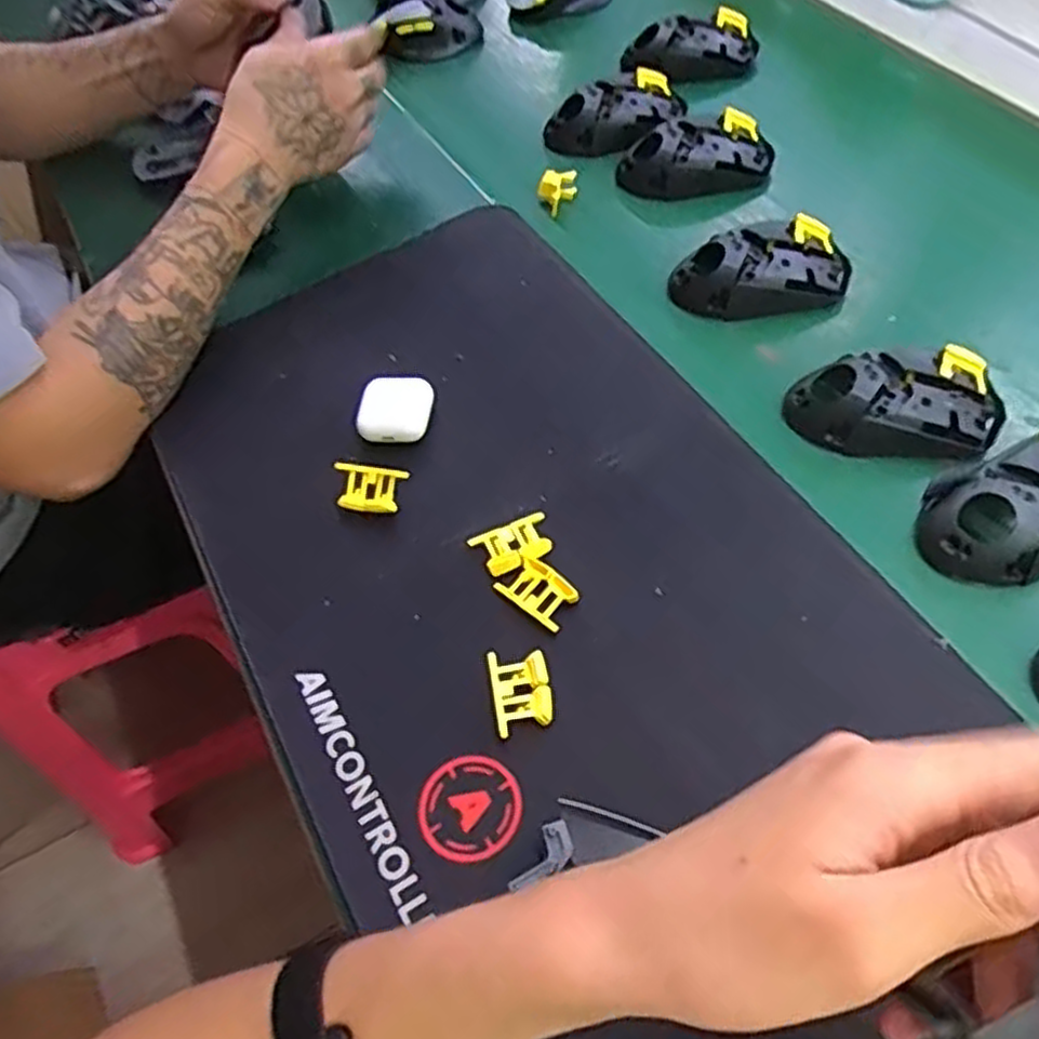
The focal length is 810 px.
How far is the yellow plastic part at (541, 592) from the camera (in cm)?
42.7
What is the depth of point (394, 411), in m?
0.49
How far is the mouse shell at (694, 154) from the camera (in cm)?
63.1
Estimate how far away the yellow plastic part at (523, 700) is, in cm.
39.9
